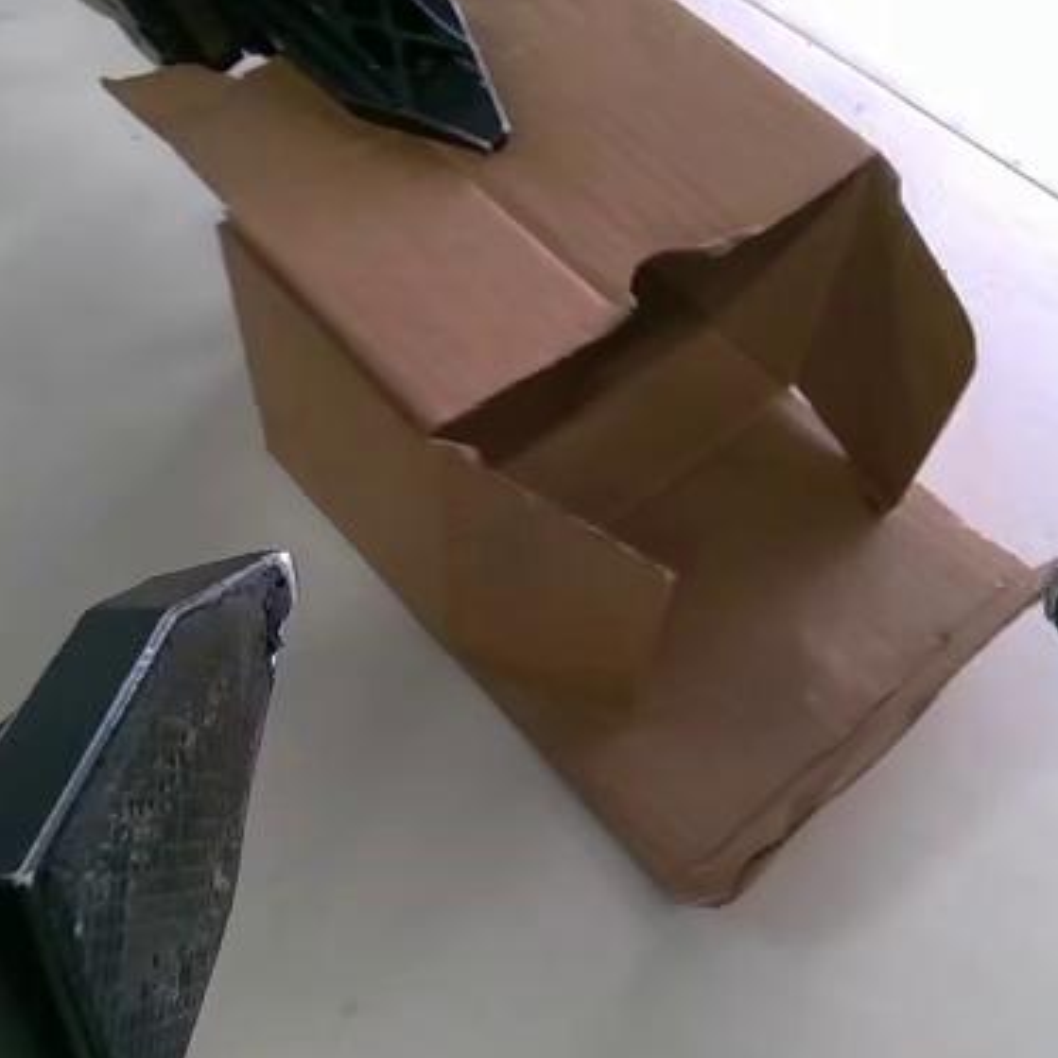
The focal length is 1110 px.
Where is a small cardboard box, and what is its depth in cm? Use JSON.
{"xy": [466, 321], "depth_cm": 16.7}
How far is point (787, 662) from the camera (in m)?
0.211
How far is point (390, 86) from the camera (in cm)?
18.7
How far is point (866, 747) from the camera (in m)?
0.201
